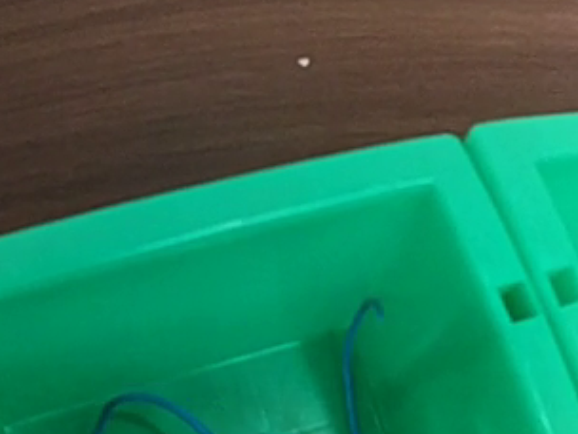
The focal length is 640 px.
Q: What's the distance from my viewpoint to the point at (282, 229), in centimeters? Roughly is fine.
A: Approximately 11 centimeters.
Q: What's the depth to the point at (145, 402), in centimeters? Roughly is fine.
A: It's roughly 16 centimeters from the lens.
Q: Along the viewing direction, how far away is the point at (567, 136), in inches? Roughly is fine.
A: Roughly 5 inches from the viewpoint.
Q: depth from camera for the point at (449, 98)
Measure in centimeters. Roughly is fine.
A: Estimated at 23 centimeters.
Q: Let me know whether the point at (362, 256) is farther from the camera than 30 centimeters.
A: no
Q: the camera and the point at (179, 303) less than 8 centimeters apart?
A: no
